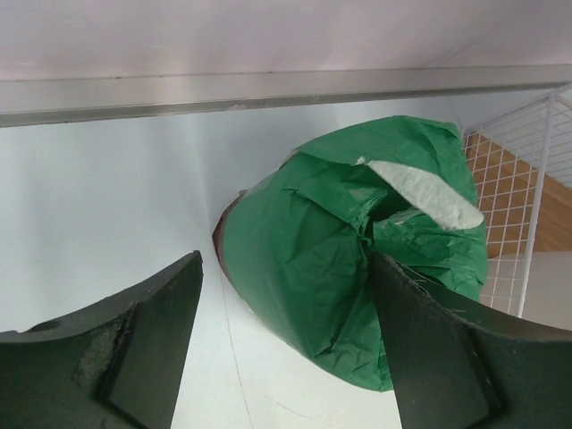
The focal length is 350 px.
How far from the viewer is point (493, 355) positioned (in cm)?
6.1

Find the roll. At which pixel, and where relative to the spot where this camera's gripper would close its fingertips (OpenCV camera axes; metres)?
[331,251], offset (0.017, -0.006, -0.026)

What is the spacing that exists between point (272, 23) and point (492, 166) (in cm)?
21.6

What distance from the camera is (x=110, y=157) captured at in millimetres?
211

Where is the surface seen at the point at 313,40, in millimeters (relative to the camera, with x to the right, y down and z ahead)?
(16, -120, 235)

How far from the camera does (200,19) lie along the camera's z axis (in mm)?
188

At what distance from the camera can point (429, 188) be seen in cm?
10.4

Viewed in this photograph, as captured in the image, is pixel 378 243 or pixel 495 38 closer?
pixel 378 243

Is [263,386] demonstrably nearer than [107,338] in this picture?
No

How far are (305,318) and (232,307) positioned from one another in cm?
11.3

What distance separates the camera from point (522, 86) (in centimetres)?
36.6

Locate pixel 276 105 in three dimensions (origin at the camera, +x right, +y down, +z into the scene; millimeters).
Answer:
(-9, -84, 259)

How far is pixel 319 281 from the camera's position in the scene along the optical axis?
0.12 m

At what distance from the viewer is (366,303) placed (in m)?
0.13

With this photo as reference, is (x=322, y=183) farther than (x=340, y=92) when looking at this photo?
No

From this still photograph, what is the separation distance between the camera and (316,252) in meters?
0.12

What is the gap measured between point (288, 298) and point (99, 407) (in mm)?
69

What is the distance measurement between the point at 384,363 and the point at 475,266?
5.1 cm
